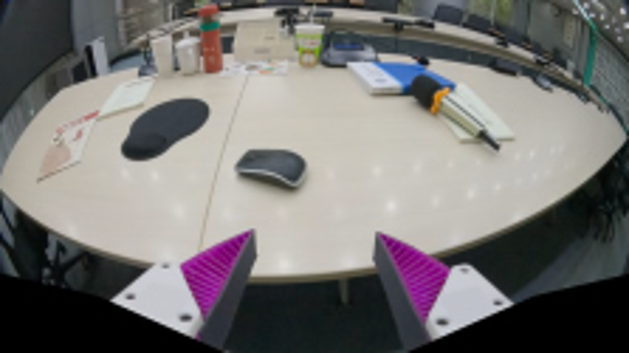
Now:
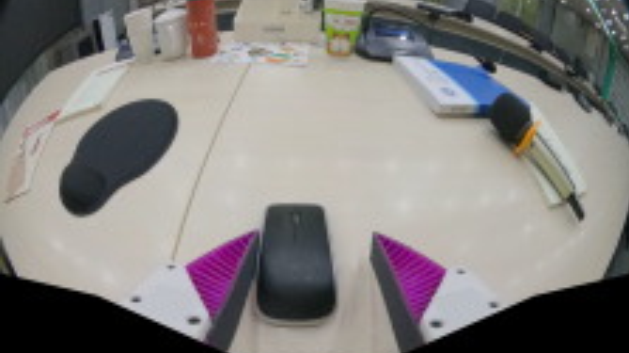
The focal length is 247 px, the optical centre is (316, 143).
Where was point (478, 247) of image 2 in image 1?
[389, 155]
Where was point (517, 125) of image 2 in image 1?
[429, 93]
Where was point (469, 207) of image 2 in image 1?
[385, 137]
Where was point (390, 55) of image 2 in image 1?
[345, 62]
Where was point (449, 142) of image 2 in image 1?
[377, 109]
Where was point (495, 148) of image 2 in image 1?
[414, 111]
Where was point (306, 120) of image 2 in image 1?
[287, 102]
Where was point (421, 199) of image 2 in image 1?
[353, 133]
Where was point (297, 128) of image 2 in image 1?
[282, 107]
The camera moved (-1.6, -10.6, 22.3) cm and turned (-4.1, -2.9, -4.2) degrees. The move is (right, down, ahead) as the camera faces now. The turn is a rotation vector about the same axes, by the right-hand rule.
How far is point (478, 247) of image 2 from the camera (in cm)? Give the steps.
Match in image 1: (389, 155)
Lens distortion: too large to triangulate
Depth ≈ 19.6 cm
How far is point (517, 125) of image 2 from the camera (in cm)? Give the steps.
Match in image 1: (429, 93)
Lens distortion: too large to triangulate
Depth ≈ 28.9 cm
